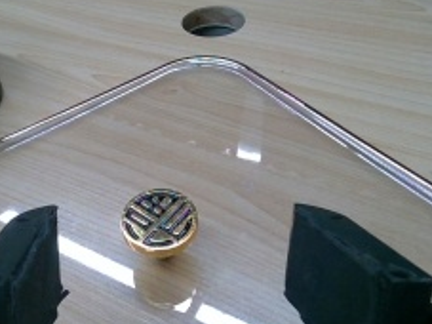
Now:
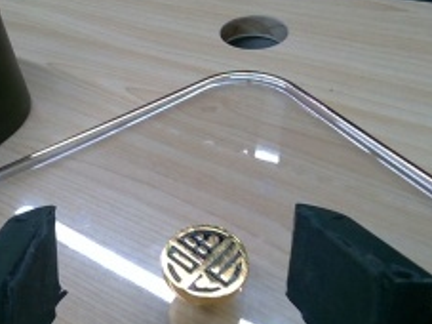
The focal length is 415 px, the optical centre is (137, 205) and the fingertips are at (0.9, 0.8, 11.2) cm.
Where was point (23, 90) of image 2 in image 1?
out of view
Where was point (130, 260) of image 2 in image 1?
[96, 228]
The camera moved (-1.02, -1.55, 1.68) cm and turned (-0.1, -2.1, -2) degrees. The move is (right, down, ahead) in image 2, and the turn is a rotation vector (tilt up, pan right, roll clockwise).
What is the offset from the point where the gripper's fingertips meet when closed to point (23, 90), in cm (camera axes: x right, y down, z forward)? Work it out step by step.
Same point in image 1: out of view, so can't triangulate
Estimated depth: about 27.2 cm
Right of the camera = (x - centre x) * depth / focal length = (23 - 137) * 27.2 / 415 = -7.5 cm
Down from the camera = (y - centre y) * depth / focal length = (90 - 205) * 27.2 / 415 = -7.5 cm
From the fingertips = (right, down, depth) - fingertips = (-7.5, -7.5, 27.2) - (0.9, 0.8, 11.2) = (-8.4, -8.3, 16.0) cm
If I closed now, would that point be between the fingertips? no
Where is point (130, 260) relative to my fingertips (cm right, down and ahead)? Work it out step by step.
Same point in image 1: (96, 228)
Lens distortion: small
Corrected for the turn = (96, 228) rotated by (0.1, 2.1, 2) degrees = (111, 226)
Parallax in y = 226 - 260 = -34 px
Pixels from centre = 226 - 205 = 21 px
Depth = (focal length * move down - pixels from centre * move ahead) / parallax = (415 * (-1.55) - 21 * 1.68) / (-34) = (-643.25 - 35.28) / (-34) = -678.53 / (-34) = 20.0 cm
Right of the camera = (x - centre x) * depth / focal length = (130 - 137) * 20.0 / 415 = -0.3 cm
Down from the camera = (y - centre y) * depth / focal length = (260 - 205) * 20.0 / 415 = 2.7 cm
From the fingertips = (right, down, depth) - fingertips = (-0.3, 2.7, 20.0) - (0.9, 0.8, 11.2) = (-1.2, 1.9, 8.8) cm
If I closed now, would that point be between the fingertips? no
